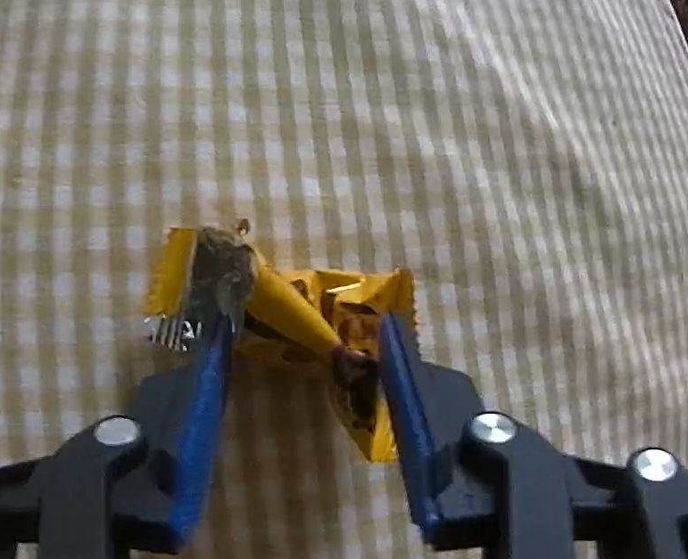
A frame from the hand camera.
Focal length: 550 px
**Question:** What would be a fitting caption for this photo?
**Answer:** A robot gripper reaches toward shiny, crumpled packaging on a checked tablecloth.

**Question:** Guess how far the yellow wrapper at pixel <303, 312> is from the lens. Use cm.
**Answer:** 12.0

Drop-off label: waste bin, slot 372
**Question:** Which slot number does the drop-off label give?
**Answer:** The label gives slot 372.

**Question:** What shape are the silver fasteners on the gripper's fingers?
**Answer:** They are round, like small discs.

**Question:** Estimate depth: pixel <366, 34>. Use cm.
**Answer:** 17.4

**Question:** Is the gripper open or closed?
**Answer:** It is open.

